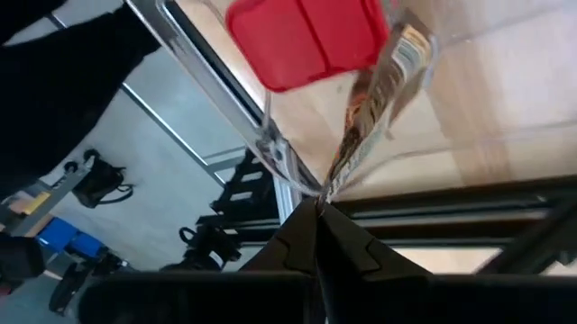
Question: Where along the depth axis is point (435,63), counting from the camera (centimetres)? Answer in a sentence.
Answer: The distance between the camera and point (435,63) comes out to 19.6 cm.

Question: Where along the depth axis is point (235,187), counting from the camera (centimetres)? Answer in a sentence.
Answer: The distance between the camera and point (235,187) comes out to 50.4 cm.

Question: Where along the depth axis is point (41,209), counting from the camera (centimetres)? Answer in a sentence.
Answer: The distance between the camera and point (41,209) comes out to 221.6 cm.

